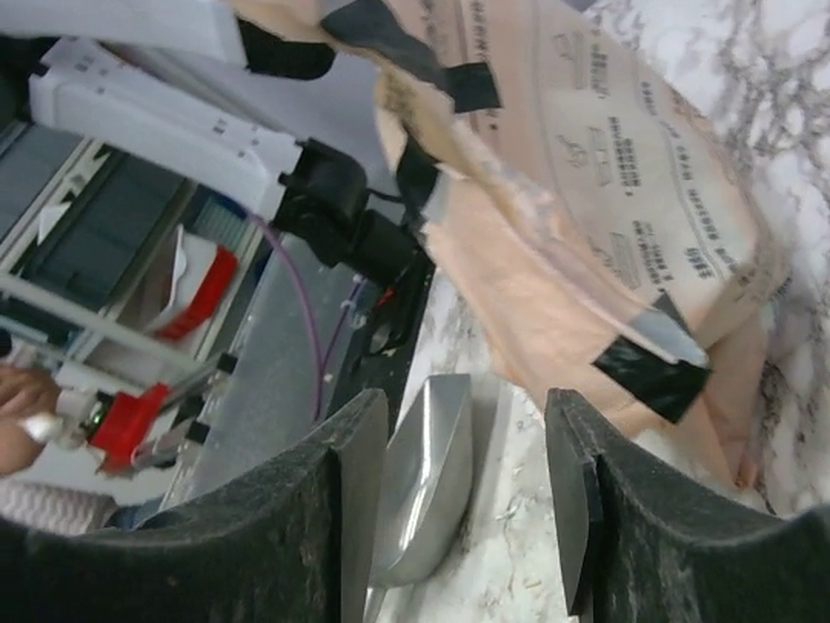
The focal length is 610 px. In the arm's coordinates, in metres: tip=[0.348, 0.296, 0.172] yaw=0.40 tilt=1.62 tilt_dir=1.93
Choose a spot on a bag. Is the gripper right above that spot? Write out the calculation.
Bag: pixel (569, 180)
Going straight down, the gripper lands at: (761, 565)
Offset right in the picture ≈ 0.025 m (measured parallel to the ground, though from here the point appears left of the landing spot)
Offset up in the picture ≈ 0.090 m
Picture right, in the arm's axes = (cos(yaw), sin(yaw)) = (cos(0.40), sin(0.40)) = (0.921, 0.389)
Picture up, in the arm's axes = (-sin(yaw), cos(yaw)) = (-0.389, 0.921)
Move = offset right × picture right + offset up × picture up = 0.025 × (0.921, 0.389) + 0.090 × (-0.389, 0.921) = (-0.012, 0.093) m
Goal = tip + move = (0.348, 0.296) + (-0.012, 0.093) = (0.336, 0.389) m
Length of the move = √((-0.012)² + 0.093²) = 0.094 m
Lined up (within 0.02 m)? 0.094 ≥ 0.02, so no
